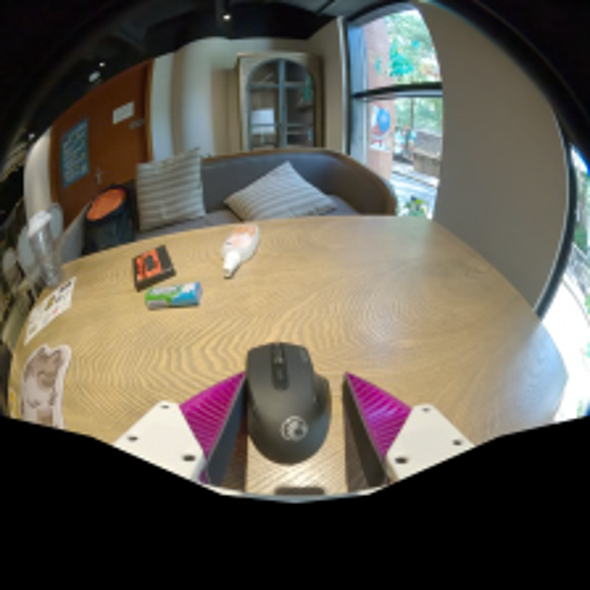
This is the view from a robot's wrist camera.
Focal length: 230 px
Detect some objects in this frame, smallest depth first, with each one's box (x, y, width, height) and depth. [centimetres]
1. blue green tube package: [145, 282, 58, 29], 28.8 cm
2. black orange box: [132, 245, 44, 47], 35.3 cm
3. white plastic bottle: [221, 224, 40, 55], 39.6 cm
4. striped pillow: [137, 148, 68, 84], 106.3 cm
5. striped pillow: [224, 163, 111, 58], 109.8 cm
6. gray sofa: [61, 148, 337, 115], 119.4 cm

